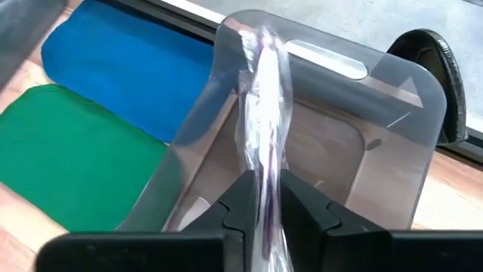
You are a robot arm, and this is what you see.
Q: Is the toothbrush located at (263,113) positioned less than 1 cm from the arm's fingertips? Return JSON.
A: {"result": false}
